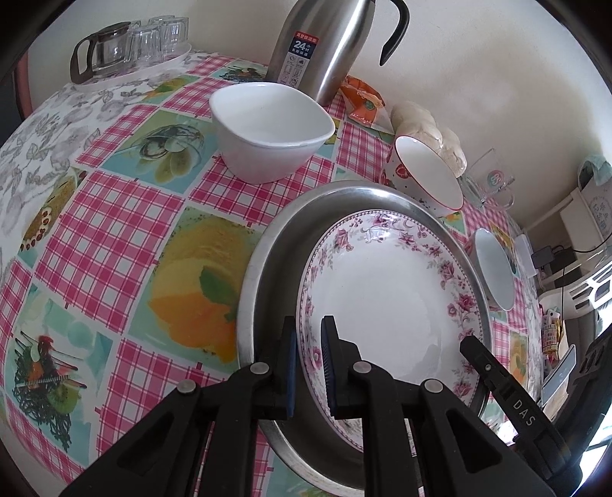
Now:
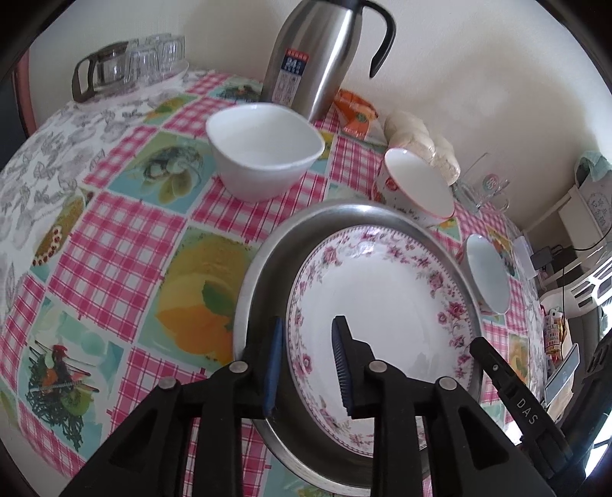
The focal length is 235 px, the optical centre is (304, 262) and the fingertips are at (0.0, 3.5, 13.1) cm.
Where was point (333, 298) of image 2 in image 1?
[343, 286]
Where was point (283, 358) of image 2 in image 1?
[296, 353]
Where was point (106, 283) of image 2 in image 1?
[96, 268]
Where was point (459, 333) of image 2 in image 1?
[468, 326]
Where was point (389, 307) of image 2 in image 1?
[399, 297]
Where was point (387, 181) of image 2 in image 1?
[397, 168]
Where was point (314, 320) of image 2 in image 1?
[325, 309]
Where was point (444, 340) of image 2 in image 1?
[454, 334]
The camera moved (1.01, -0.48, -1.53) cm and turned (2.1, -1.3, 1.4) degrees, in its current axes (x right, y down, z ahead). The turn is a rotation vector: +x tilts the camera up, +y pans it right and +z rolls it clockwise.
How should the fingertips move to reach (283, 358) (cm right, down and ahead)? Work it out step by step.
Same point in image 1: (296, 353)
Lens distortion: small
Without the rotation = (296, 353) rotated by (-2.1, 1.3, -1.4) degrees = (304, 363)
Shift in x = 304 - 283 = 21 px
Pixels from centre = 304 - 304 = 0 px
Depth = (focal length × move right - pixels from centre × move ahead) / shift = (235 × 1.01 - 0 × (-1.53)) / 21 = (237.35 - 0) / 21 = 237.35 / 21 = 11.3 cm
Right of the camera ≈ -1.1 cm
Down from the camera ≈ 4.9 cm
From the fingertips = (right, down, depth) - fingertips = (-1.1, 4.9, 11.3) - (0.0, 3.5, 13.1) = (-1.1, 1.4, -1.8) cm
Would closing now pinch that exact spot? yes
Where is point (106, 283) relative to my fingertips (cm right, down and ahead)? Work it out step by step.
Same point in image 1: (96, 268)
Lens distortion: too large to triangulate
Estimated depth ≈ 15.0 cm
Right of the camera ≈ -17.2 cm
Down from the camera ≈ 1.8 cm
From the fingertips = (right, down, depth) - fingertips = (-17.2, 1.8, 15.0) - (0.0, 3.5, 13.1) = (-17.2, -1.7, 1.9) cm
Would closing now pinch that exact spot? no
